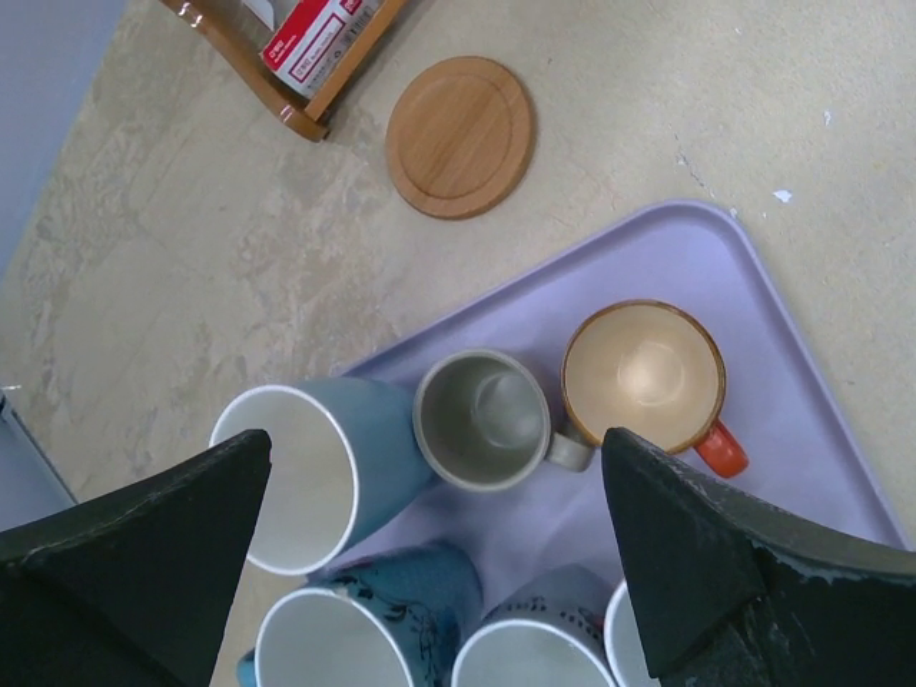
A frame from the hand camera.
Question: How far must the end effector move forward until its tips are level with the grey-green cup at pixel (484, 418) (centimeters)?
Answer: around 9.3 centimeters

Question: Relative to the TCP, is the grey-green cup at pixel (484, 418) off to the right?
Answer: yes

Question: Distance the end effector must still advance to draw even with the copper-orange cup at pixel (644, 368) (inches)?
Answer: around 3.6 inches

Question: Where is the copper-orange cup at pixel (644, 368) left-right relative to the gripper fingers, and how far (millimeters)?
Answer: 95 millimeters right

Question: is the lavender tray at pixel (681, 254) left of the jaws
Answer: no

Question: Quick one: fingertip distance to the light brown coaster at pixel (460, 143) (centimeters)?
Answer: around 21.4 centimeters

